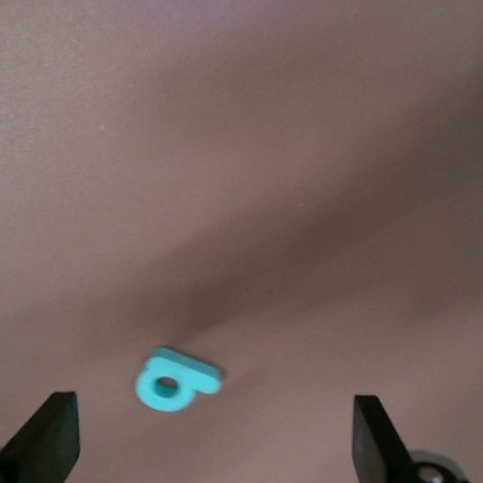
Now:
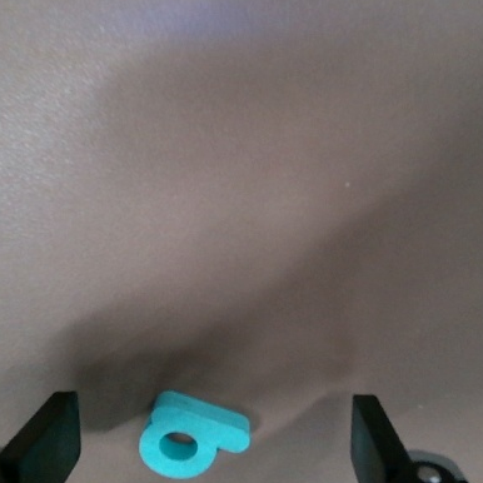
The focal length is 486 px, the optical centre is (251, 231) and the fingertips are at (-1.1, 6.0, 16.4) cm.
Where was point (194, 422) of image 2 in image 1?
[179, 370]
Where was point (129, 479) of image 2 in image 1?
[125, 410]
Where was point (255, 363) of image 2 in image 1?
[234, 319]
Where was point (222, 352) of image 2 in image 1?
[208, 309]
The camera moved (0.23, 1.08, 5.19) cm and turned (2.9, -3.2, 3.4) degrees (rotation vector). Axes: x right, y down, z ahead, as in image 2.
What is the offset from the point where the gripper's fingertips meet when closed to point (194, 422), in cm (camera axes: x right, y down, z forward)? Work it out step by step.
Match in image 1: (179, 370)
Lens distortion: small
With the camera's turn undone = (179, 370) rotated by (-2.9, 3.2, -3.4) degrees = (215, 399)
Disparity in y = 399 - 422 = -23 px
Pixels from centre = 399 - 231 = 168 px
Depth = (focal length * move down - pixels from centre * move ahead) / disparity = (486 * 1.08 - 168 * 5.19) / (-23) = (524.88 - 871.92) / (-23) = -347.04 / (-23) = 15.1 cm
Right of the camera = (x - centre x) * depth / focal length = (194 - 251) * 15.1 / 486 = -1.8 cm
Down from the camera = (y - centre y) * depth / focal length = (422 - 231) * 15.1 / 486 = 5.9 cm
Offset = (right, down, depth) - fingertips = (-1.8, 5.9, 15.1) - (-1.1, 6.0, 16.4) = (-0.7, -0.1, -1.3) cm
Between the fingers? yes
